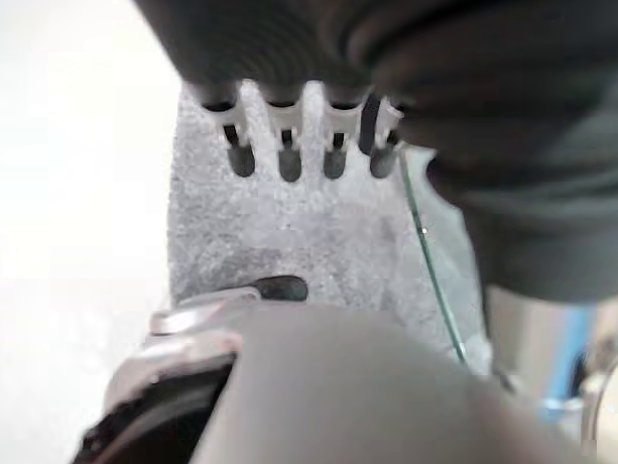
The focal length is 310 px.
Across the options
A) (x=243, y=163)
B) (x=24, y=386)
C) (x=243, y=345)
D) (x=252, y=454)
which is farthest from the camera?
(x=24, y=386)

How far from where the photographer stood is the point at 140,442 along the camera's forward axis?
0.408ft

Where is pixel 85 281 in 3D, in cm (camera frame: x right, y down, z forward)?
(-42.1, 9.5, 60.7)

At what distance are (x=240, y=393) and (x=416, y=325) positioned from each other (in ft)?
1.996

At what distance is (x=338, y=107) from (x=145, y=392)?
152 mm

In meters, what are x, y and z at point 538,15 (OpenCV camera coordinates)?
(0.025, -0.023, 0.035)

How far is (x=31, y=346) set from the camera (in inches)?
23.04

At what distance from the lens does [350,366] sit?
139 millimetres

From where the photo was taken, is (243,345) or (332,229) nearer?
(243,345)

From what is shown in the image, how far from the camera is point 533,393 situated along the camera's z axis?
0.331 feet

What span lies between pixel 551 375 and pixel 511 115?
0.092m

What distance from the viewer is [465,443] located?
3.91 inches

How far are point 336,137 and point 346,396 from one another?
4.31 inches

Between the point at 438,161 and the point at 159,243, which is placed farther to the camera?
the point at 159,243

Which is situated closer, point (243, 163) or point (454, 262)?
point (243, 163)

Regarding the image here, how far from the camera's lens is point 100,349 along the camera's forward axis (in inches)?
23.48

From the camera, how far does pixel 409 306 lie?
0.665 meters

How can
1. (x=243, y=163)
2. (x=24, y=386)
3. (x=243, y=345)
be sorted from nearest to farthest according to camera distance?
(x=243, y=345) < (x=243, y=163) < (x=24, y=386)

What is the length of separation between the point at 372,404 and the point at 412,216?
624 millimetres

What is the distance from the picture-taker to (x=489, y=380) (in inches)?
5.10

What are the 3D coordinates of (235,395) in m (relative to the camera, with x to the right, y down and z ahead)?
(-0.029, 0.066, 0.125)

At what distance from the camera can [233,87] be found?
91 millimetres

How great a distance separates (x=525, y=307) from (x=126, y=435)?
0.151 meters
